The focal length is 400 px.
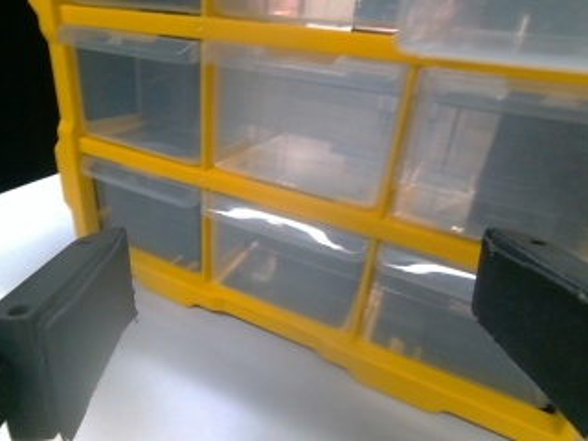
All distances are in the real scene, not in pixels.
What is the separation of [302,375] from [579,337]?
226mm

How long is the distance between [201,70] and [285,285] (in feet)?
0.508

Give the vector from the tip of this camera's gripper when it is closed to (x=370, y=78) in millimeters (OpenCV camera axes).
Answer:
(37, -77, 87)

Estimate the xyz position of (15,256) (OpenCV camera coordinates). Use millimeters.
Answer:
(-260, 34, 353)

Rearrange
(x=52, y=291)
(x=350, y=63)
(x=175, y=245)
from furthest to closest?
1. (x=175, y=245)
2. (x=350, y=63)
3. (x=52, y=291)

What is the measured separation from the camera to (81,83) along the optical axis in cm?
28.7

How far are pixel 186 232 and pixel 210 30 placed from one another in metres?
0.149

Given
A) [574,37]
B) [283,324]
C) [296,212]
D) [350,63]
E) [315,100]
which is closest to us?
[574,37]

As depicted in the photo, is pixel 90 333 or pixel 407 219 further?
pixel 407 219

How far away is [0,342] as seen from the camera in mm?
57

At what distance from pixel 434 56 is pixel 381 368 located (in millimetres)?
188

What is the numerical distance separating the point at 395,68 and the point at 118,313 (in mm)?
169

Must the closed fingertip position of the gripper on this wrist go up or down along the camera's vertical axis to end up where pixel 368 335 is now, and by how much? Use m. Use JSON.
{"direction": "down", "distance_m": 0.071}

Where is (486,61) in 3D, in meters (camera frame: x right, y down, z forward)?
(0.083, -0.069, 0.178)

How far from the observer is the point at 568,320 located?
0.242ft

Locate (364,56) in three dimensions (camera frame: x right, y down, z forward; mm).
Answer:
(34, -81, 199)

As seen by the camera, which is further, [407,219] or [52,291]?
[407,219]

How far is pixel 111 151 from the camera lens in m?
0.294

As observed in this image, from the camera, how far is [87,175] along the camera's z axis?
312 millimetres

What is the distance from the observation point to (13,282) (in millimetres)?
321

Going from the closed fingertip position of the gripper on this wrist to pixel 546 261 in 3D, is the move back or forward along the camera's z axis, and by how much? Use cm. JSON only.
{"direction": "back", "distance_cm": 3.3}

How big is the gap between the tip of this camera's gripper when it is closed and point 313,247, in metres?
0.137

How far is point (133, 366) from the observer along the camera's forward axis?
264 millimetres

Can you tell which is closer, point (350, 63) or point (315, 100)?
point (350, 63)

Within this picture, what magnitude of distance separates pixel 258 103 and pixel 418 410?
0.219 m

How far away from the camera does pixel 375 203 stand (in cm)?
23.2

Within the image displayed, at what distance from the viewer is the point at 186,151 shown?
271 mm
